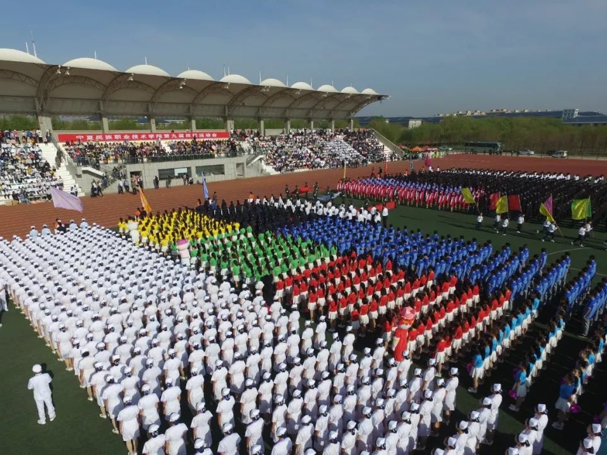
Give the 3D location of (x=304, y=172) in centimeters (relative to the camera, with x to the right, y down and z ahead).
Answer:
(12, -604, 4241)

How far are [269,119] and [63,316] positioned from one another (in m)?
44.8

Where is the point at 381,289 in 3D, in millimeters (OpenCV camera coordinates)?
(2128, 1689, 10622)

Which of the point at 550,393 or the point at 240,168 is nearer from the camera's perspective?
the point at 550,393

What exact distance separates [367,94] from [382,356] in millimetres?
51414

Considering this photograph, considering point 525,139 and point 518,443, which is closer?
point 518,443

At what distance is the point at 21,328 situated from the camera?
33.4 feet

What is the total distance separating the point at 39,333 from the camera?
9.85 m

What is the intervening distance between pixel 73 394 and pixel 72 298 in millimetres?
2851

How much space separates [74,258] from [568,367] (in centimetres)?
1401

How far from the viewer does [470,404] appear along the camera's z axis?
744 centimetres

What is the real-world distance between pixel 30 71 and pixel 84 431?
32.0 metres

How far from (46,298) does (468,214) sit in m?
20.9

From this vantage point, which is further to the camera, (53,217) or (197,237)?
(53,217)

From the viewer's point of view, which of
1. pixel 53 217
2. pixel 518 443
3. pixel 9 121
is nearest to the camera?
pixel 518 443

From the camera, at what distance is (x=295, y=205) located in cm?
2072

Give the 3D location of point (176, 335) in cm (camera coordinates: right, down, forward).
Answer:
(-282, 239, 847)

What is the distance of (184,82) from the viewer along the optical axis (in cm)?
3680

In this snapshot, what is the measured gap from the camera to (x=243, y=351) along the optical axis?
819 centimetres

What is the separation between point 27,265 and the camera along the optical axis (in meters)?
12.3

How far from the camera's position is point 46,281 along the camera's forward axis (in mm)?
10952

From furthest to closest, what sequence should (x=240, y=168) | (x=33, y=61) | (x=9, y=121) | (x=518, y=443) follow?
(x=9, y=121) > (x=240, y=168) > (x=33, y=61) > (x=518, y=443)

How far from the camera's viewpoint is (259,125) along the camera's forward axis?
48674 millimetres
